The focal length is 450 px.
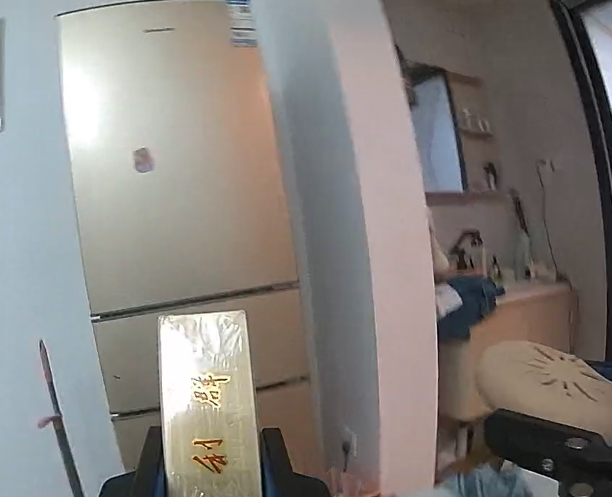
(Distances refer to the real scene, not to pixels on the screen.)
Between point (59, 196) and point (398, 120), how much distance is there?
1.158m

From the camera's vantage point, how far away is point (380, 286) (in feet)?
4.332

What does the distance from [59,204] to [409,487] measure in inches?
61.85

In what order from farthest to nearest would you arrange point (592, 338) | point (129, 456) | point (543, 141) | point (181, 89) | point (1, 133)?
point (543, 141) > point (592, 338) > point (1, 133) > point (181, 89) > point (129, 456)

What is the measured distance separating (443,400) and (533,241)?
1.037 meters

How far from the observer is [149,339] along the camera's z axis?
3.233ft

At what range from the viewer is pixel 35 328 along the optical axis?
130.8cm

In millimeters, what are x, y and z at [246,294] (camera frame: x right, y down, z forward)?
(-145, 113, 1081)

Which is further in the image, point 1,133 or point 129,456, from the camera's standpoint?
point 1,133

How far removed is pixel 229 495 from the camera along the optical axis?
0.088 meters

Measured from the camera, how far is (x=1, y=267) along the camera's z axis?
1.273 m

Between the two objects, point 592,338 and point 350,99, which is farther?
point 592,338

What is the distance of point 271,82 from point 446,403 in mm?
1398

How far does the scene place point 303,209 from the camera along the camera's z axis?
1.700 m

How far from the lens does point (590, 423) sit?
13.5cm

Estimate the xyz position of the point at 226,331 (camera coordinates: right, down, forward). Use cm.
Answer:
(-1.9, 2.0, 10.4)

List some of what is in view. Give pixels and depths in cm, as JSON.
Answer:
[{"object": "gold carton", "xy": [210, 423], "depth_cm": 9.4}]

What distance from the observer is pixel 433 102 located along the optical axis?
80.41 inches
